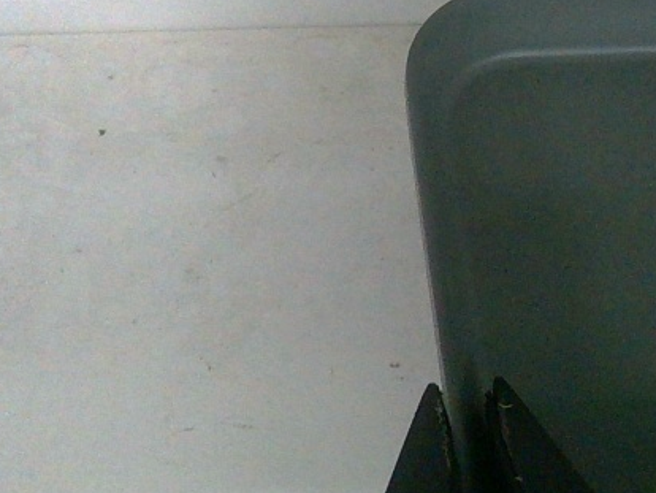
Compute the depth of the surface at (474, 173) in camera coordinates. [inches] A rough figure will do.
about 5 inches
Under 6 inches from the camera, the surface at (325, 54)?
no
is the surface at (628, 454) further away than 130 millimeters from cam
no
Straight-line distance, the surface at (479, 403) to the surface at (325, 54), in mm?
about 207 millimeters
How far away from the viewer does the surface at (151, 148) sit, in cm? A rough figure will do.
about 25 centimeters
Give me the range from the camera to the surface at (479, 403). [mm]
about 95 millimeters
